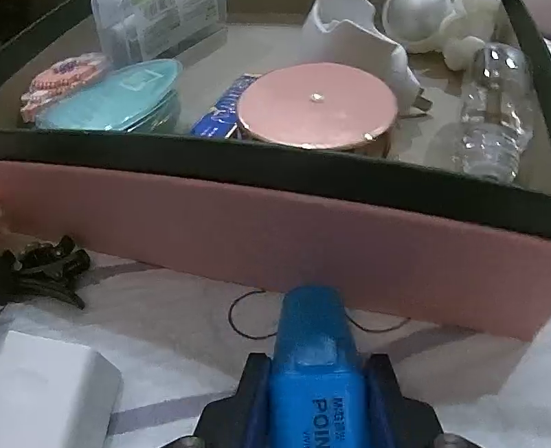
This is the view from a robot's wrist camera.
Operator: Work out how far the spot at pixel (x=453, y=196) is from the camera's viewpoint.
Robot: Roughly 0.089 meters from the viewpoint.
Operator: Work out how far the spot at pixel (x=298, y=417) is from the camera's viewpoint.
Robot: Roughly 0.095 meters from the viewpoint.
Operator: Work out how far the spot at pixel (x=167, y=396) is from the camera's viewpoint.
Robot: Roughly 0.118 meters from the viewpoint.
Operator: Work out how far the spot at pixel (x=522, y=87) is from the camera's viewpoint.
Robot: Roughly 0.145 meters from the viewpoint.
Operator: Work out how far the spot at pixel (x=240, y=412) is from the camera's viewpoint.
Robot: Roughly 0.089 meters from the viewpoint.
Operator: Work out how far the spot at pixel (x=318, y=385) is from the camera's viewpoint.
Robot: Roughly 0.099 meters from the viewpoint.
